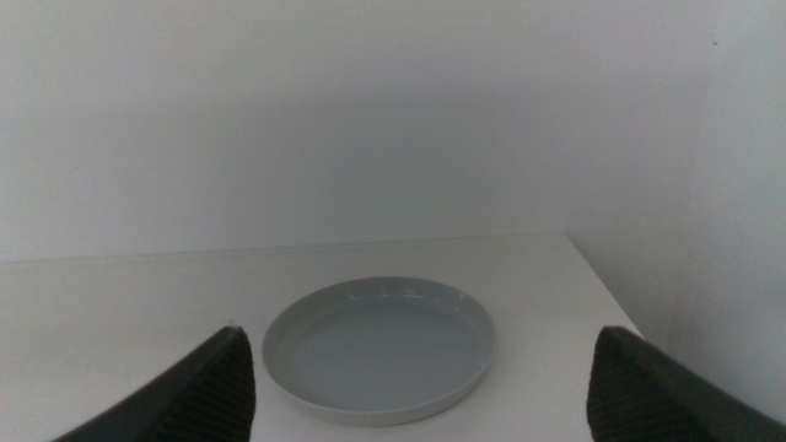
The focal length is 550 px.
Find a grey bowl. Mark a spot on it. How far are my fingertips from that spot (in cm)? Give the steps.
Where the fingertips would meet: pixel (424, 367), depth ≈ 11.9 cm
Grey bowl: pixel (382, 350), depth ≈ 45.5 cm
Ahead = object depth - fingertip depth = 45.5 - 11.9 = 33.6 cm
Right of the fingertips ≈ -1.5 cm
Down from the fingertips ≈ 7.5 cm
Distance = √(ahead² + right² + down²) = √(33.6² + (-1.5)² + 7.5²) = 34.5 cm
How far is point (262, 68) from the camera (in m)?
0.591
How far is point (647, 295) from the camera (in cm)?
70.6
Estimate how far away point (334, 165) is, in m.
0.633
